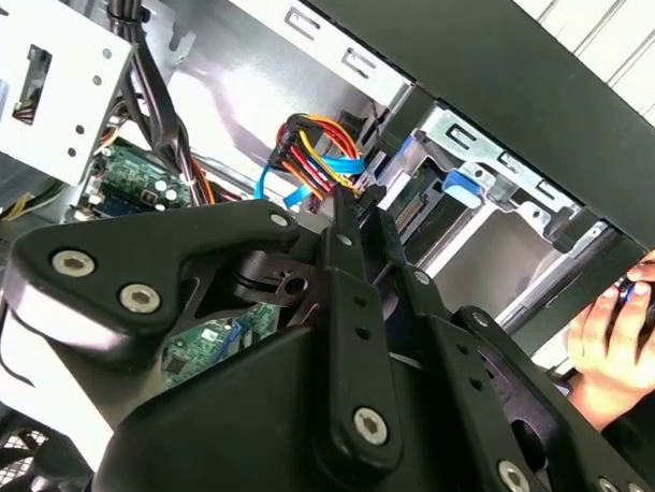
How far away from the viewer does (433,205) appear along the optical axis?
0.622ft

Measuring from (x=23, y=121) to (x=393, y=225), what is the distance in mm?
139

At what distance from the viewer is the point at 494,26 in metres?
0.135

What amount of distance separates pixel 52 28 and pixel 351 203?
11.5cm

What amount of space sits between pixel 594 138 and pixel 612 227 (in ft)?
0.148

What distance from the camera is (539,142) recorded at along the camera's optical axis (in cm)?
15.6

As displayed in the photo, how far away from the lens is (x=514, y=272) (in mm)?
236

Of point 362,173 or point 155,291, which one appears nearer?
point 155,291

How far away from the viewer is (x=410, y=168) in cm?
19.2

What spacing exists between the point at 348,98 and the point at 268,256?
0.750 ft

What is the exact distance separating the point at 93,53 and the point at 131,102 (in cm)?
6.6

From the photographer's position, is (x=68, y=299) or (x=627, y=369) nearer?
(x=68, y=299)

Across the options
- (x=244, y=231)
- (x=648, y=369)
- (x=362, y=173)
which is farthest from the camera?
(x=648, y=369)

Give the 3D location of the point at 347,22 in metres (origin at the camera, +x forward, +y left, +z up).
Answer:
(0.133, -0.006, 0.071)

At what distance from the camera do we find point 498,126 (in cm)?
15.2

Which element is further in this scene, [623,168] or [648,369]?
[648,369]

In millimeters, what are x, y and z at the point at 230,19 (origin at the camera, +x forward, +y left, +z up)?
(281, 65, 150)

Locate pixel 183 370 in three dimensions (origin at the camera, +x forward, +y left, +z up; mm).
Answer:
(420, 143, -123)

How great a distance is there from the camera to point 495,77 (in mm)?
144

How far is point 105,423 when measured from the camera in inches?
2.50

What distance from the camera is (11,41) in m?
0.139

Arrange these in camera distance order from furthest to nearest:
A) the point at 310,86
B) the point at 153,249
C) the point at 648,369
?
the point at 648,369
the point at 310,86
the point at 153,249

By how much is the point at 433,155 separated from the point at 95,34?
134mm
